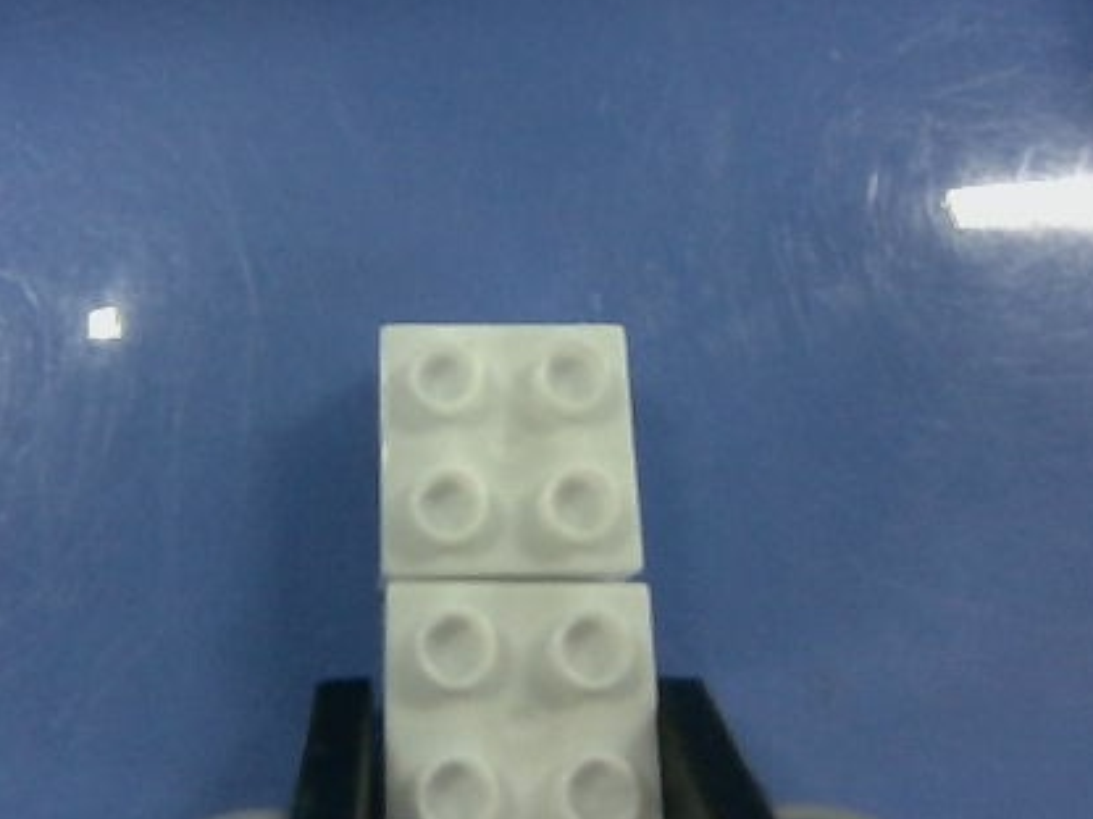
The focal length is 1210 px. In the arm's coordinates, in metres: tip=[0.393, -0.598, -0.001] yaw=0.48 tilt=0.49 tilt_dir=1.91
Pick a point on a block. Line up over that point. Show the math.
Block: pixel (524, 754)
Spot straight below the gripper: (513, 762)
Offset right in the picture ≈ -0.001 m
Offset up in the picture ≈ 0.000 m
Picture right, in the arm's axes = (cos(yaw), sin(yaw)) = (cos(0.48), sin(0.48)) = (0.887, 0.462)
Picture up, in the arm's axes = (-sin(yaw), cos(yaw)) = (-0.462, 0.887)
Move = offset right × picture right + offset up × picture up = -0.001 × (0.887, 0.462) + 0.000 × (-0.462, 0.887) = (-0.001, 0.000) m
Goal = tip + move = (0.393, -0.598) + (-0.001, 0.000) = (0.392, -0.598) m
Distance to move = √((-0.001)² + 0.000²) = 0.001 m
Lined up before moving (within 0.02 m)? 0.001 < 0.02, so yes
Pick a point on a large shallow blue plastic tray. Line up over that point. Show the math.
Large shallow blue plastic tray: pixel (248, 24)
Spot straight below the gripper: (513, 762)
Offset right in the picture ≈ -0.038 m
Offset up in the picture ≈ 0.110 m
Picture right, in the arm's axes = (cos(yaw), sin(yaw)) = (cos(0.48), sin(0.48)) = (0.887, 0.462)
Picture up, in the arm's axes = (-sin(yaw), cos(yaw)) = (-0.462, 0.887)
Move = offset right × picture right + offset up × picture up = -0.038 × (0.887, 0.462) + 0.110 × (-0.462, 0.887) = (-0.085, 0.080) m
Goal = tip + move = (0.393, -0.598) + (-0.085, 0.080) = (0.308, -0.518) m
Distance to move = √((-0.085)² + 0.080²) = 0.117 m
Lined up before moving (within 0.02 m)? 0.117 ≥ 0.02, so no
